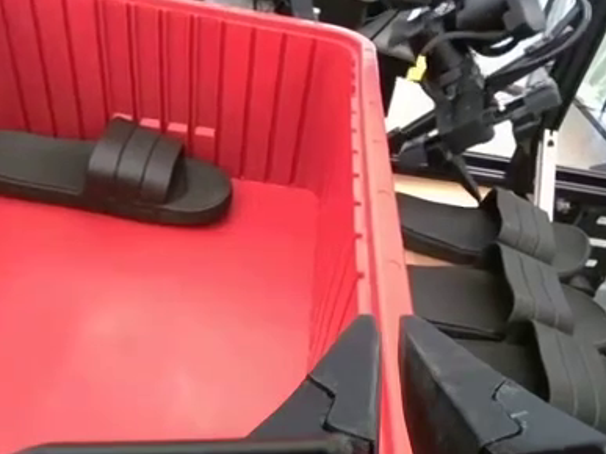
**How far away from the viewer does point (381, 141) sit, in inches? Leave out the unit.**
14.3

**How far away from the viewer does point (83, 425) sit, in inches? Leave out the unit.**
14.8

**How far away from the viewer does point (46, 329) sit, in inches? Leave out the unit.**
17.1

**How far away from the viewer does point (157, 90) sit, in inches? Leave out the unit.**
22.8

**How far away from the viewer does point (93, 198) sit, in inches? Leave out the unit.**
21.4

**How far away from the viewer does point (77, 351) sit, in inches? Leave out the unit.**
16.7

**depth from camera for point (205, 324)
Report lengths in inches. Leave out the unit.**
18.2

